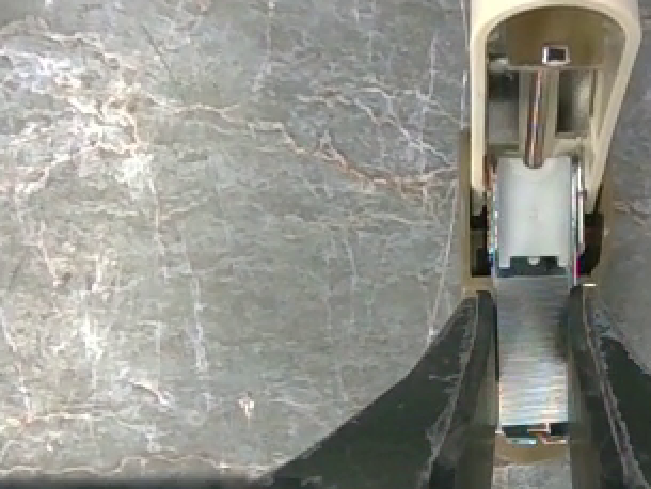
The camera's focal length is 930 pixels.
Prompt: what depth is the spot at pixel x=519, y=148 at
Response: Depth: 145 millimetres.

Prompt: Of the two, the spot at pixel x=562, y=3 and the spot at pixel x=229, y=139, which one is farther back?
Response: The more distant is the spot at pixel x=229, y=139.

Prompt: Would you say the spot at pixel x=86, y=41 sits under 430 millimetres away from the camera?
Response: Yes

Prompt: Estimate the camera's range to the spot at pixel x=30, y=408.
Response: Approximately 201 millimetres.

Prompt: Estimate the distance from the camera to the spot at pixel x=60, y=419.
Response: I'd say 200 millimetres.

